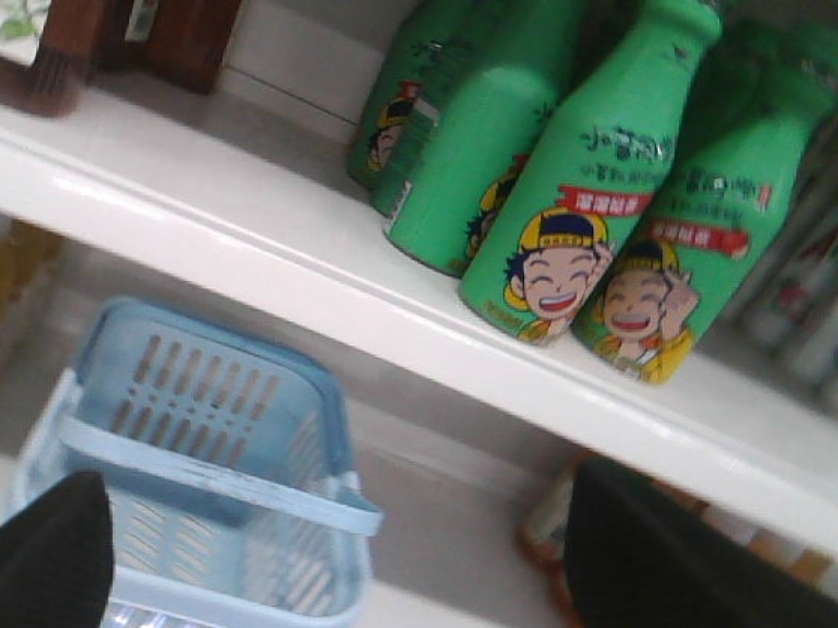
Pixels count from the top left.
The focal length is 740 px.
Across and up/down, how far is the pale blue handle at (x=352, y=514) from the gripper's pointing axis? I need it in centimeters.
Go 1.0 cm right and 15.5 cm down.
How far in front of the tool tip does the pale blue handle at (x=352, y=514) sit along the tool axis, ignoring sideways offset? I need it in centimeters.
21.7 cm along the approach axis.
